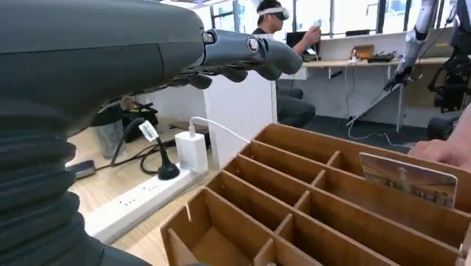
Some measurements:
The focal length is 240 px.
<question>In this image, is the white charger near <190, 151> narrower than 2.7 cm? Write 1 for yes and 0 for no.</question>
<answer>0</answer>
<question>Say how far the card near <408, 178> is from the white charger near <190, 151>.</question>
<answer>31.3 cm</answer>
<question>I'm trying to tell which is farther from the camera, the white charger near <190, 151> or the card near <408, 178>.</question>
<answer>The white charger</answer>
